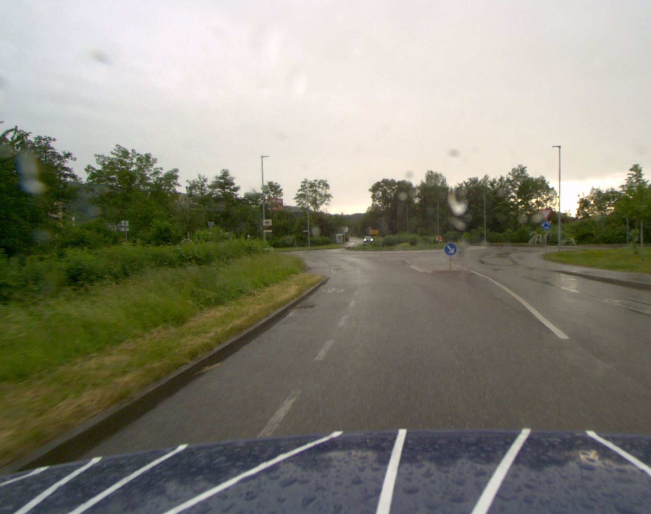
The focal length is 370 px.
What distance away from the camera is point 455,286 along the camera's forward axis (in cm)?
1150

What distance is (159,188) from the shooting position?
63.2 metres

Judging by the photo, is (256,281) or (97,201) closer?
(256,281)

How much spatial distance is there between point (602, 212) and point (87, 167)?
7063 cm

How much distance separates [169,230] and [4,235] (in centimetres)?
872

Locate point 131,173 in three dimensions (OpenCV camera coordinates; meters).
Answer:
(-25.01, -11.34, 56.09)

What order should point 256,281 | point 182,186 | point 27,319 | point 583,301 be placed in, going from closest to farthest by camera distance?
point 27,319
point 583,301
point 256,281
point 182,186

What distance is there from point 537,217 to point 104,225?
59060 millimetres

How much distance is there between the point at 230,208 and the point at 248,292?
67.7 m

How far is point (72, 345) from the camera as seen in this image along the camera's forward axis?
567 cm

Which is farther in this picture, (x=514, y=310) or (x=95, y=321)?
(x=514, y=310)

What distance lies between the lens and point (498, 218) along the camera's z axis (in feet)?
180

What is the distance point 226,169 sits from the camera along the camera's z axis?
3144 inches

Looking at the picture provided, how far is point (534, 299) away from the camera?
8539mm

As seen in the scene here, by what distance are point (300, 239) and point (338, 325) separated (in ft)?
207

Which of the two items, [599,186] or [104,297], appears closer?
[104,297]

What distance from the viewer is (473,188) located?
2287 inches

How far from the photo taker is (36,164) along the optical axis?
21426mm

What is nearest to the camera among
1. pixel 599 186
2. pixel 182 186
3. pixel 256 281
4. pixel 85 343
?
pixel 85 343

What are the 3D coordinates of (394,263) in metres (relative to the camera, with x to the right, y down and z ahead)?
(4.65, 0.43, 23.23)

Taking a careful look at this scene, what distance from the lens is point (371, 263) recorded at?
2440 centimetres

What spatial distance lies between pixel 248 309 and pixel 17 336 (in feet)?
14.4

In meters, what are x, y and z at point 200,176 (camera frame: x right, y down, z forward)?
(-20.44, -13.97, 69.34)
